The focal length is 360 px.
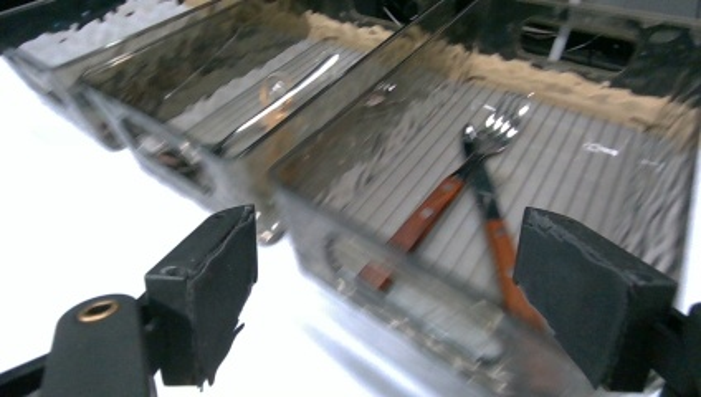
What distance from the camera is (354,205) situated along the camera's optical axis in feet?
0.808

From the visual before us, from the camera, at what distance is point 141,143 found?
24.1 centimetres

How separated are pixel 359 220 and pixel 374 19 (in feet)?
0.782

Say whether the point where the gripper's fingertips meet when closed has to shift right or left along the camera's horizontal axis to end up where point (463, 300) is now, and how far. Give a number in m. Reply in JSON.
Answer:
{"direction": "right", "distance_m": 0.030}

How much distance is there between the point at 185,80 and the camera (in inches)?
12.18

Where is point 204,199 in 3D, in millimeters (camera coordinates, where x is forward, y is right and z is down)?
(235, -95, 0)

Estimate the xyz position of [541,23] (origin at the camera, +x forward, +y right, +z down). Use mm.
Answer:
(284, 152, -139)

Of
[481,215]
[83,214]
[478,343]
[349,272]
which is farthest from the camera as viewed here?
[83,214]

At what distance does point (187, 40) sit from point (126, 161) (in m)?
0.113

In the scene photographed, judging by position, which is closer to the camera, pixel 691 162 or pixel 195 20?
pixel 691 162

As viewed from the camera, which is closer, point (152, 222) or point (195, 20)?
point (152, 222)

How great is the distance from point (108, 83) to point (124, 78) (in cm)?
1.2

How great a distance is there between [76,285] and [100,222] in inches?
1.93

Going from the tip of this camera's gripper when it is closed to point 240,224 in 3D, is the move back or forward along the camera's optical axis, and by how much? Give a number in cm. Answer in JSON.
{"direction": "back", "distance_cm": 2.9}

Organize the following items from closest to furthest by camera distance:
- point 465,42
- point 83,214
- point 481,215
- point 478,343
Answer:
point 478,343, point 481,215, point 83,214, point 465,42

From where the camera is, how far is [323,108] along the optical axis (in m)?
0.210

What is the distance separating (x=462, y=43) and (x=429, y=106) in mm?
60

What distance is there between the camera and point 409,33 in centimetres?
25.8

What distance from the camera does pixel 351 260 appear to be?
0.161 metres

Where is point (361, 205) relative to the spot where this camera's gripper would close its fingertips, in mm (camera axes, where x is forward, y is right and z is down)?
(133, -1, -2)

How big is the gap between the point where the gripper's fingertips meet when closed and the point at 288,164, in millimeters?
72

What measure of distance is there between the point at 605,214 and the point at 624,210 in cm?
1.3

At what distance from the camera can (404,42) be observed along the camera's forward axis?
257 mm

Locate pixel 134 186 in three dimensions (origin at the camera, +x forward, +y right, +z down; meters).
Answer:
(0.273, -0.165, -0.010)

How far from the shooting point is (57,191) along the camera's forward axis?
10.86 inches

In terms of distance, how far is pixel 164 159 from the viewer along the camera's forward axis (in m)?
0.236

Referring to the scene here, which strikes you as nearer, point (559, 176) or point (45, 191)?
point (559, 176)
